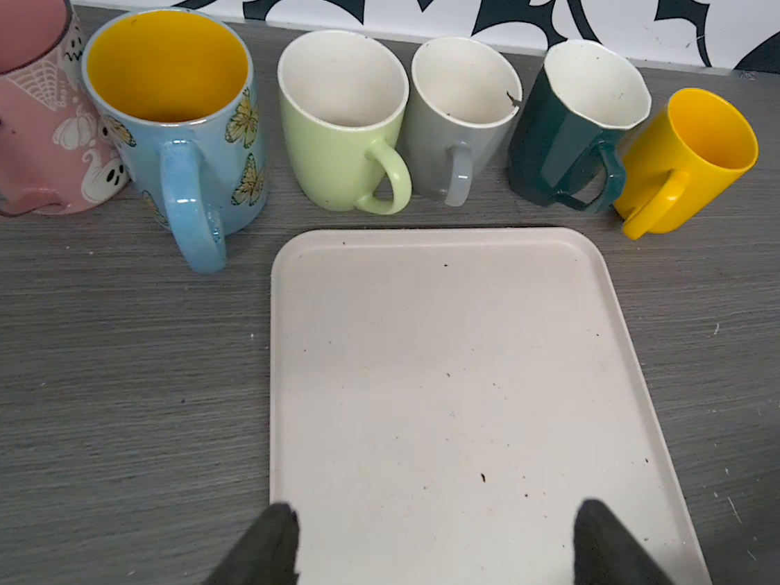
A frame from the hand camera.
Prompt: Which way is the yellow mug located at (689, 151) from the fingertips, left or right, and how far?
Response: 7.9 in right

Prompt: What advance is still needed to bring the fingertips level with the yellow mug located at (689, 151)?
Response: about 11.4 in

